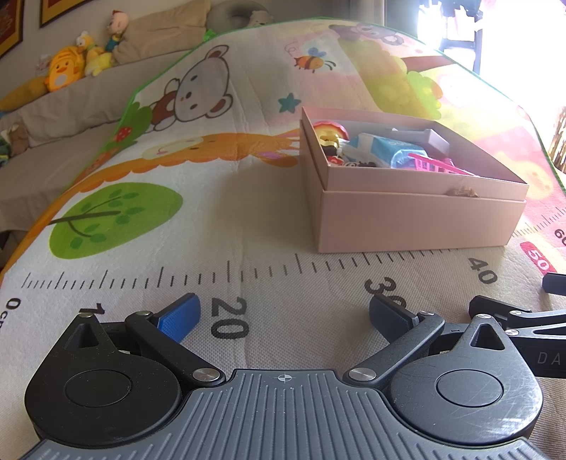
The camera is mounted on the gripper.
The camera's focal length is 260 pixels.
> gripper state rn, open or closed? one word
Open
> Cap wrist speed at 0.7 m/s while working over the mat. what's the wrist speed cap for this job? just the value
0.7 m/s
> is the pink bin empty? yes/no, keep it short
No, it has items inside
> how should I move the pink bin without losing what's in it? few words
Keep it level, move slowly
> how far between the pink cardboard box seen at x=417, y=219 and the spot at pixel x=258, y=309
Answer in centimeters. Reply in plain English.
The distance is about 12.6 centimetres.
